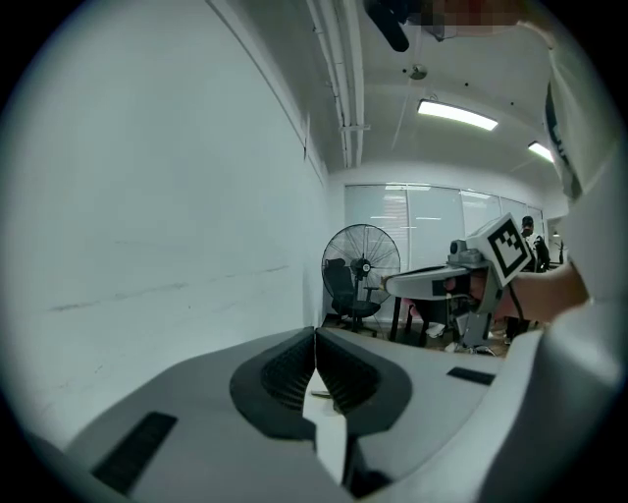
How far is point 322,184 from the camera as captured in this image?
6.579ft

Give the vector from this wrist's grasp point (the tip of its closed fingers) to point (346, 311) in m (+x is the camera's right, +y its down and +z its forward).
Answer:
(0.417, 0.742, 1.763)

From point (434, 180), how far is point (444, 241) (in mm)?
1098

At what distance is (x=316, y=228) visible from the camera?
170.7 centimetres

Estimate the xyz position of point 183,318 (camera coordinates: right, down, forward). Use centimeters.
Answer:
(-35.0, 17.8, 29.9)

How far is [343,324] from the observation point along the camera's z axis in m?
2.18

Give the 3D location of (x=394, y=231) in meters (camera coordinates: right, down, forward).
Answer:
(1.330, -0.350, 2.276)

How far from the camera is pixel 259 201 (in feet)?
2.12

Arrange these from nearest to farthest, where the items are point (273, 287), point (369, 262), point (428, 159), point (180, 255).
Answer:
point (180, 255) < point (273, 287) < point (369, 262) < point (428, 159)

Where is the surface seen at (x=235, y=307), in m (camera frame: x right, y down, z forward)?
(-0.299, 0.211, 0.504)

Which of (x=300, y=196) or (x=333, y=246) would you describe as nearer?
(x=300, y=196)

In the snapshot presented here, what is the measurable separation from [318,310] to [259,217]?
1.56 meters

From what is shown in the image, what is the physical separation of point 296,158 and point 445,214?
8.576 ft

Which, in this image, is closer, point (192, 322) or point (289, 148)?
point (192, 322)

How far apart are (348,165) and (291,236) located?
82.58 inches

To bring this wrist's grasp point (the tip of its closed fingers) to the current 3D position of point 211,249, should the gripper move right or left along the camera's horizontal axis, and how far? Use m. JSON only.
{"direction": "left", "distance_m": 0.329}

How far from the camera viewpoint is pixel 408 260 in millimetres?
2216

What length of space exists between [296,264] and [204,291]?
2.511ft

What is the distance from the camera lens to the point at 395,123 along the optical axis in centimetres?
199.6

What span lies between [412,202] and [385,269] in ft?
5.53

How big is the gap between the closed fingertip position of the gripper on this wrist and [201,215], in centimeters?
45.3

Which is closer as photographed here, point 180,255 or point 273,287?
point 180,255

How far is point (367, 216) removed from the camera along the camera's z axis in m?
2.38

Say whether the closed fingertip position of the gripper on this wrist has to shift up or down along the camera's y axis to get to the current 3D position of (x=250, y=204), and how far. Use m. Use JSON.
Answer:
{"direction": "up", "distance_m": 0.256}

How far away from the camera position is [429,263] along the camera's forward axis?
2.13m

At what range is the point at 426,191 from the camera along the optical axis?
2.12 meters

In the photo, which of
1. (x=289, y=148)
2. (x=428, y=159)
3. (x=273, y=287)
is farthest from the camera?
(x=428, y=159)
